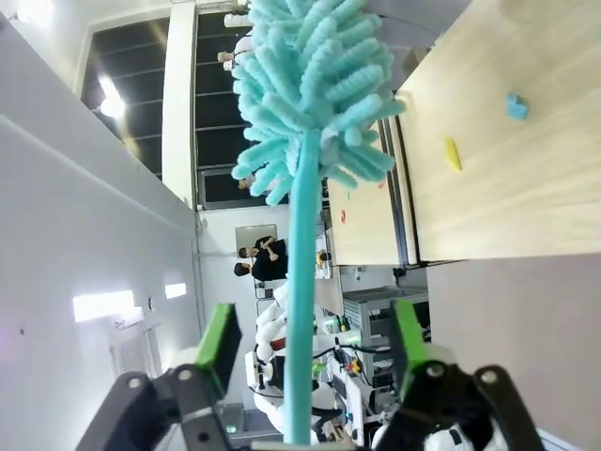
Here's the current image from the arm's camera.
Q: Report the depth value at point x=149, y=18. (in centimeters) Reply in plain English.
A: Measured from the camera, point x=149, y=18 is 436cm away.
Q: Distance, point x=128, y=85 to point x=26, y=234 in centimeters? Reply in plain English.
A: The distance separating point x=128, y=85 and point x=26, y=234 is roughly 409cm.
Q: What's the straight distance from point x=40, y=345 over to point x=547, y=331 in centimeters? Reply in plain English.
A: The segment joining point x=40, y=345 and point x=547, y=331 has a length of 218cm.
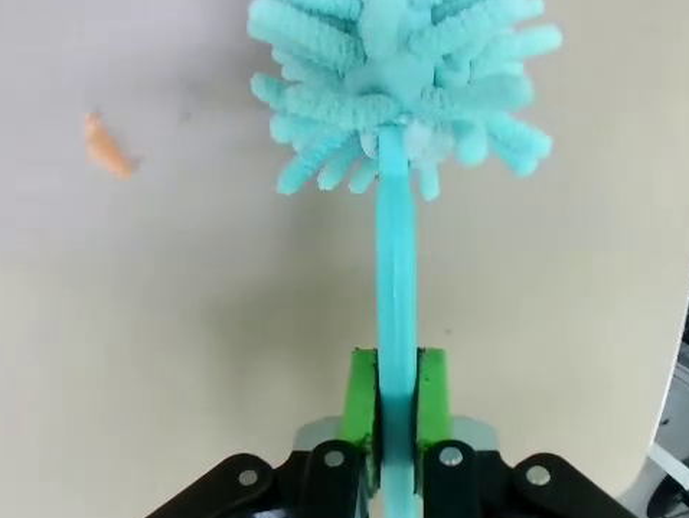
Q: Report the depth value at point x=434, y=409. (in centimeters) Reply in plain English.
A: Measured from the camera, point x=434, y=409 is 12cm away.
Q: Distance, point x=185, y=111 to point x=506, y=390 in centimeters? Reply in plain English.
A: The distance separating point x=185, y=111 and point x=506, y=390 is roughly 22cm.
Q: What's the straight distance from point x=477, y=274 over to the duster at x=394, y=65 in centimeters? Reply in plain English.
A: The segment joining point x=477, y=274 and the duster at x=394, y=65 has a length of 14cm.
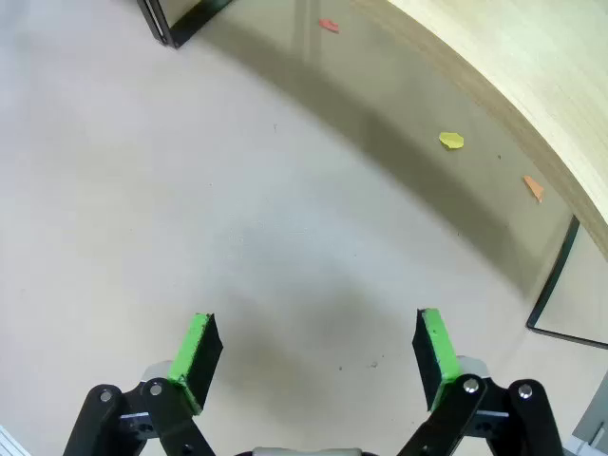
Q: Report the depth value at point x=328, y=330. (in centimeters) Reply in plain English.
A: Measured from the camera, point x=328, y=330 is 24cm away.
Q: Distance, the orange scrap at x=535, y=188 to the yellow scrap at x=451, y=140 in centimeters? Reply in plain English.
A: The distance separating the orange scrap at x=535, y=188 and the yellow scrap at x=451, y=140 is roughly 10cm.
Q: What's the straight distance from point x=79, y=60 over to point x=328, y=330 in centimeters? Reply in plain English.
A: The segment joining point x=79, y=60 and point x=328, y=330 has a length of 32cm.
